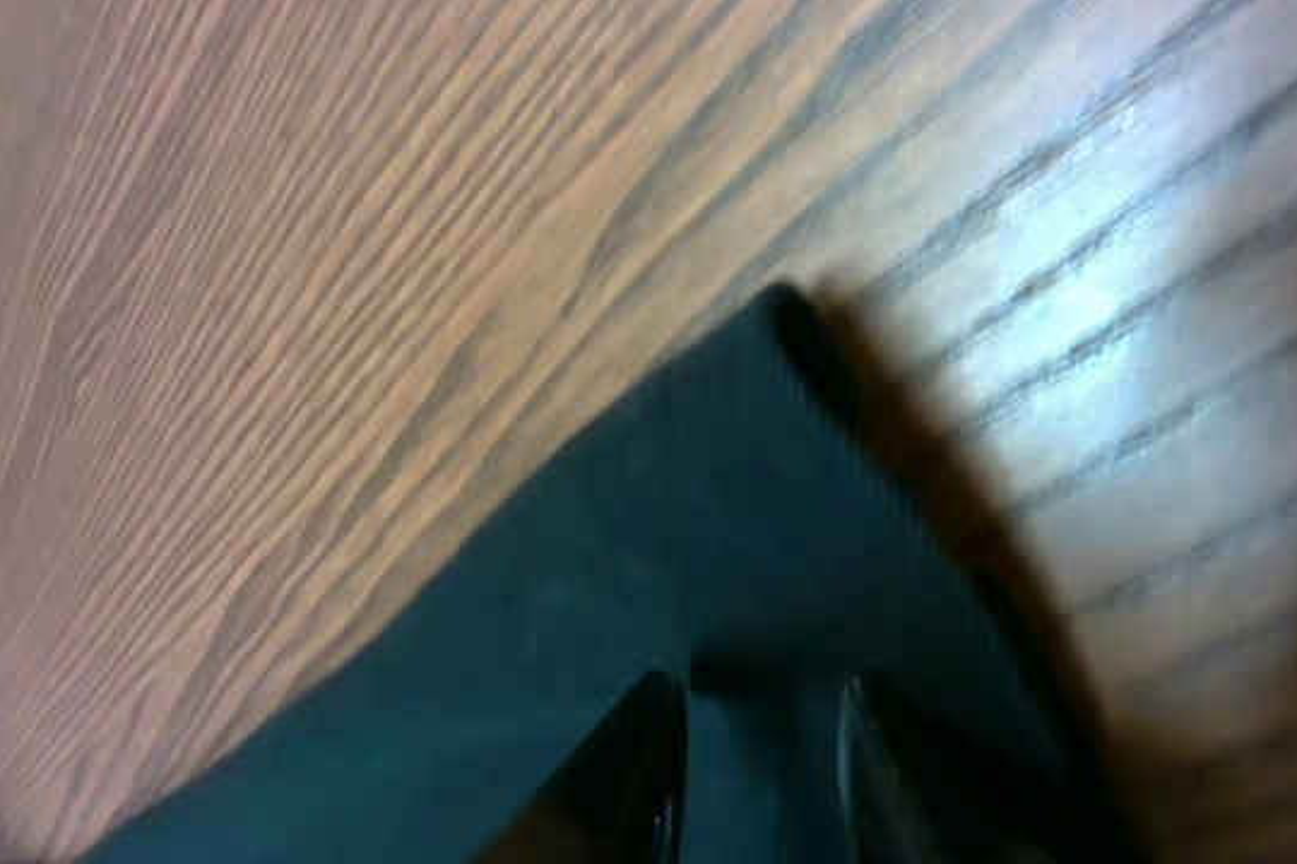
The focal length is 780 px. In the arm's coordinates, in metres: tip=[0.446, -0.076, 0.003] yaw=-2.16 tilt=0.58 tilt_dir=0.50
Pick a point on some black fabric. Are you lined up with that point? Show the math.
Black fabric: pixel (711, 547)
Where the gripper would land: (787, 689)
Gap right in the picture ≈ -0.012 m
Gap up in the picture ≈ 0.017 m
Picture right, in the arm's axes = (cos(yaw), sin(yaw)) = (cos(-2.16), sin(-2.16)) = (-0.556, -0.831)
Picture up, in the arm's axes = (-sin(yaw), cos(yaw)) = (0.831, -0.556)
Move = gap right × picture right + gap up × picture up = -0.012 × (-0.556, -0.831) + 0.017 × (0.831, -0.556) = (0.021, 0.001) m
New position = tip + move = (0.446, -0.076) + (0.021, 0.001) = (0.467, -0.075) m
Distance to move = √(0.021² + 0.001²) = 0.021 m
Lined up (within 0.02 m)? 0.021 ≥ 0.02, so no
